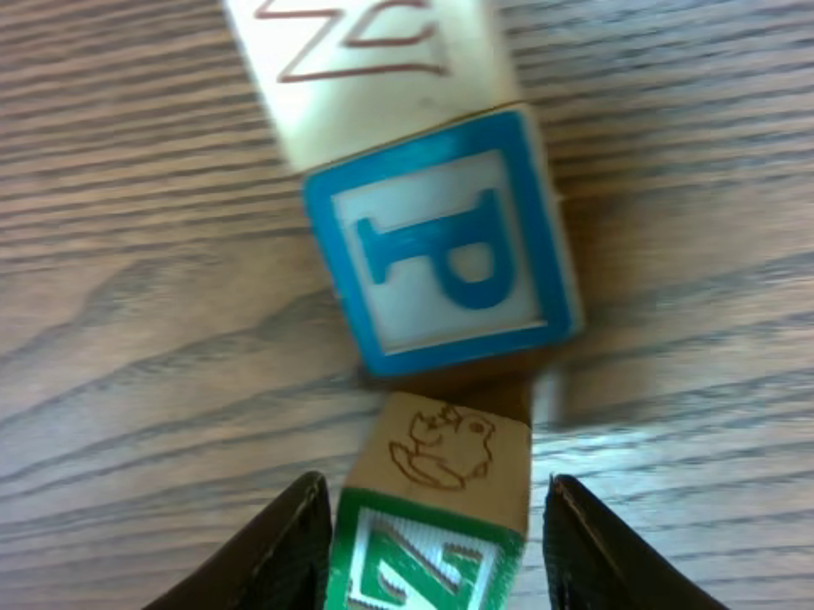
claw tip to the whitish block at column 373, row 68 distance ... 7.0 cm
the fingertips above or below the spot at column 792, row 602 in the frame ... above
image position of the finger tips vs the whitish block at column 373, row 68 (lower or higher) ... lower
